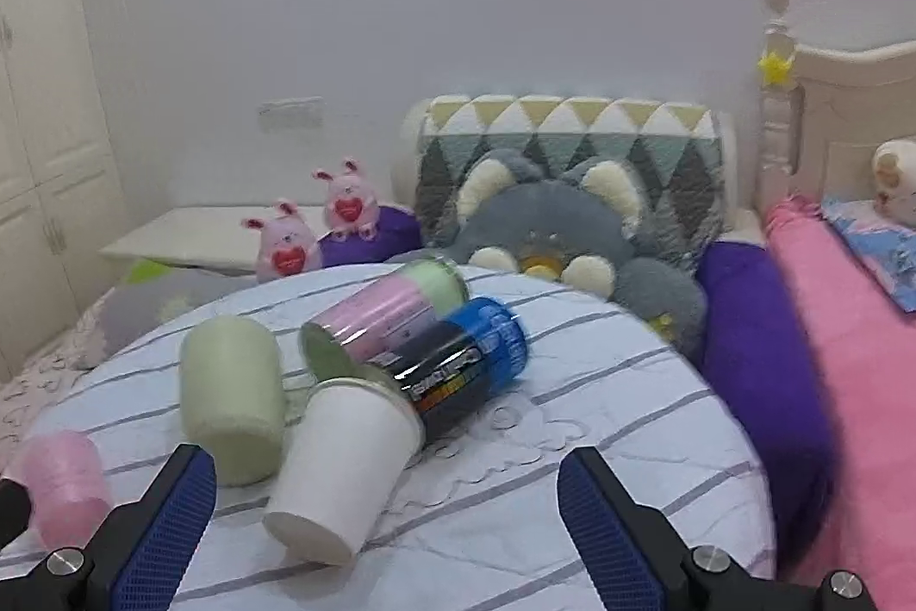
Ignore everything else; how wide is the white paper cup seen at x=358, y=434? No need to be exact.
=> approximately 61 millimetres
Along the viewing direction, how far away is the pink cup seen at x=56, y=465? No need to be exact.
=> approximately 273 millimetres
